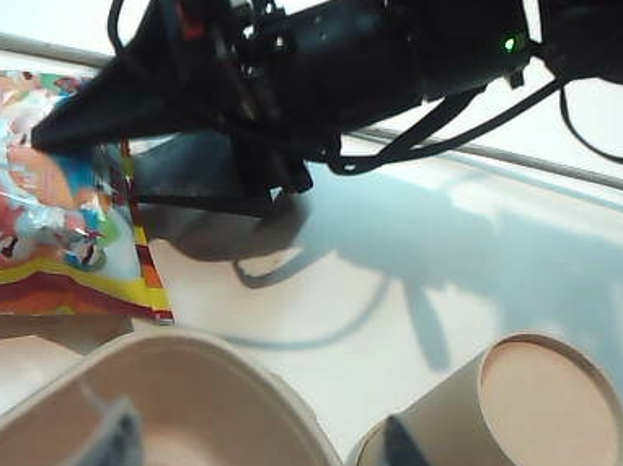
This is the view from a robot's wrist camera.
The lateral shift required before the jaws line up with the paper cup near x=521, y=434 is seven centimetres right.
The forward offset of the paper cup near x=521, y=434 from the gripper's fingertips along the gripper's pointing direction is nine centimetres.
